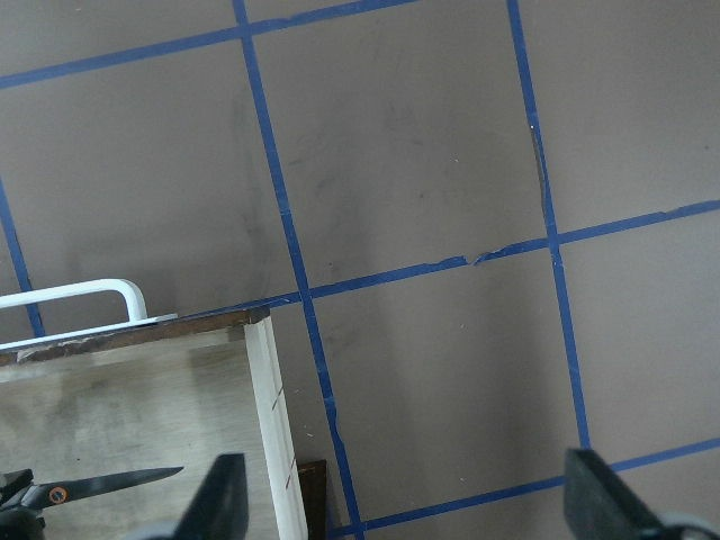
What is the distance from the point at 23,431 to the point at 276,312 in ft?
0.69

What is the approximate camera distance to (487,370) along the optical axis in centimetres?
49.9

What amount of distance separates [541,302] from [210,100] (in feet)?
1.16

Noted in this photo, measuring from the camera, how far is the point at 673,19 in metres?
0.47

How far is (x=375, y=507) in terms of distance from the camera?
50.9 cm

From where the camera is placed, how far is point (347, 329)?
0.49 meters

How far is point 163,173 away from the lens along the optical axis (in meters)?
0.46

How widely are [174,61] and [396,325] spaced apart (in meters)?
0.31

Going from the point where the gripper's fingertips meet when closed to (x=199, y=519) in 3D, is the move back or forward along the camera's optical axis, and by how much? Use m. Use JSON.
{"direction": "back", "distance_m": 0.048}

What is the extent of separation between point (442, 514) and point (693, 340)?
0.30 meters

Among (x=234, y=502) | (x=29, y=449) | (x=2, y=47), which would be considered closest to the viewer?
(x=234, y=502)

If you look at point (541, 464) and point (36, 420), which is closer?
point (36, 420)

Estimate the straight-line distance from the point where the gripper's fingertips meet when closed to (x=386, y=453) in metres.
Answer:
0.36

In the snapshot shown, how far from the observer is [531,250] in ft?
1.60

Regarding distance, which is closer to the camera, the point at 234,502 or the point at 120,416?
the point at 234,502

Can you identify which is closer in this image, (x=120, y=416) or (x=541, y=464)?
(x=120, y=416)

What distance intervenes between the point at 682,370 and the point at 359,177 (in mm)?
369

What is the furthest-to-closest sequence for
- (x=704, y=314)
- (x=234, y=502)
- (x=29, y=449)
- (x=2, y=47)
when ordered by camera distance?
1. (x=704, y=314)
2. (x=2, y=47)
3. (x=29, y=449)
4. (x=234, y=502)

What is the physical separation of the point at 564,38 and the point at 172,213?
0.39 metres

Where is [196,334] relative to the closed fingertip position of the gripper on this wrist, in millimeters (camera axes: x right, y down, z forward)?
(-112, -20, 149)

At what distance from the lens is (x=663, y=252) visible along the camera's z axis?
19.51 inches

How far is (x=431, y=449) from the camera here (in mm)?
505

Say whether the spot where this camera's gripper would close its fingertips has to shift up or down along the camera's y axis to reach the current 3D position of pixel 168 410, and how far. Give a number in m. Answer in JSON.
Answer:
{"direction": "down", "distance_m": 0.042}

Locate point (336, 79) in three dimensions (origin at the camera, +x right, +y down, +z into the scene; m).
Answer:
(-0.026, -0.166, 0.461)

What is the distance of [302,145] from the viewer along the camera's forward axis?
0.47 m

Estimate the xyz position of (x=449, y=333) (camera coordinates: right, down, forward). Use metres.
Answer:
(0.079, 0.063, 0.493)

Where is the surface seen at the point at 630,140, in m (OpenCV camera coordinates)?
(0.245, -0.118, 0.482)
